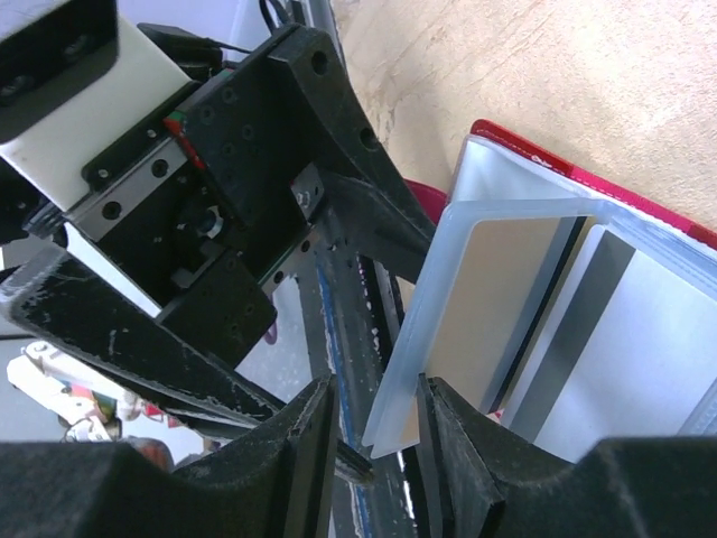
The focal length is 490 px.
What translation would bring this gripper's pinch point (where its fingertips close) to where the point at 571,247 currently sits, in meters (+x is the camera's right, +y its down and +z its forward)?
(0.063, -0.035, 0.007)

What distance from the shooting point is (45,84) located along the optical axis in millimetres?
128

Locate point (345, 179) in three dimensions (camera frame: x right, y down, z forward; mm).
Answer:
(-5, -34, 184)

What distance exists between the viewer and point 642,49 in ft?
0.467

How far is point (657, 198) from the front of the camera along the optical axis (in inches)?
5.45

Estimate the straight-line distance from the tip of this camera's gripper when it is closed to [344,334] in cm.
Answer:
19.3

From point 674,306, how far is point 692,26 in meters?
0.078

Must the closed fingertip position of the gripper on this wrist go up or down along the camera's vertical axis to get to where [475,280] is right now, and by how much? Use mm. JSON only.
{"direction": "up", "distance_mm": 25}

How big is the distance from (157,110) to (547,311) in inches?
5.73

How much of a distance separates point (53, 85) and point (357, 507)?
0.283 metres

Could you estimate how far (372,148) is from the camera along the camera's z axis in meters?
0.181

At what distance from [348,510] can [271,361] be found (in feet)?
0.663

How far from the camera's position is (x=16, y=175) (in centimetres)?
18.6

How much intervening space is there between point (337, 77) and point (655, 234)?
11.5 cm

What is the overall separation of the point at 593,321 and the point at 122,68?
0.544 feet

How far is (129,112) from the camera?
0.152 metres

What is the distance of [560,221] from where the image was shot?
0.145 m

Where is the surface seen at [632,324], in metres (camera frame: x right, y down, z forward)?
(0.084, 0.017, 0.144)

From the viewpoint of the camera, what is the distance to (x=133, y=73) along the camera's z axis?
0.149 meters

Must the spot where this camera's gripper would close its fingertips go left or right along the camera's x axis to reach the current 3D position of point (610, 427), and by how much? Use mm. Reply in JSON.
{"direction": "right", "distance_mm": 75}

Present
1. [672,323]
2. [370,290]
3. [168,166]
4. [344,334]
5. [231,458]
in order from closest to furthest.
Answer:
[231,458] → [672,323] → [168,166] → [370,290] → [344,334]

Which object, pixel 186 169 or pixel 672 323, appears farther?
pixel 186 169

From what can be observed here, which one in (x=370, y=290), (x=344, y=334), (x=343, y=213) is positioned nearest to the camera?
(x=343, y=213)

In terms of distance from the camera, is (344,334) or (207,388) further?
(344,334)

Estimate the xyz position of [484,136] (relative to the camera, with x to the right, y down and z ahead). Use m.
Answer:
(0.054, -0.056, 0.204)

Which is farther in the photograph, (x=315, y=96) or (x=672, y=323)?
(x=315, y=96)

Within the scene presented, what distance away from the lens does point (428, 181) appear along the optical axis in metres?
0.250
